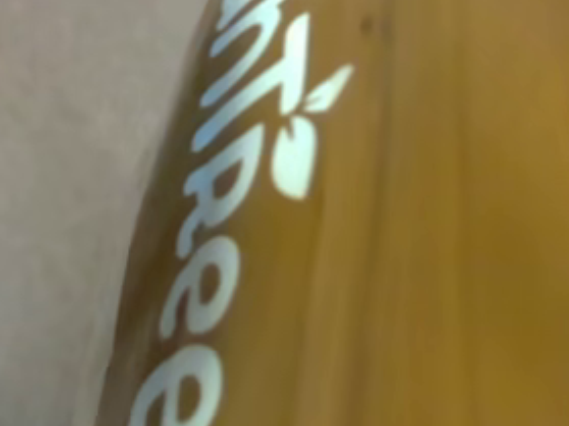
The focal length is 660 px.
From the lens, point column 62, row 404 is about 272 mm away.
distance from point column 74, row 272 to point column 72, row 298 is roughly 11 mm
Along the camera's viewing axis, point column 70, row 351 is 270 mm out.
Looking through the camera, point column 74, row 272 is about 268 mm away.
In this image, the depth of point column 64, row 361 is roughly 271 mm.
The direct distance between point column 64, row 361 and point column 62, row 404 works out to 19 mm.
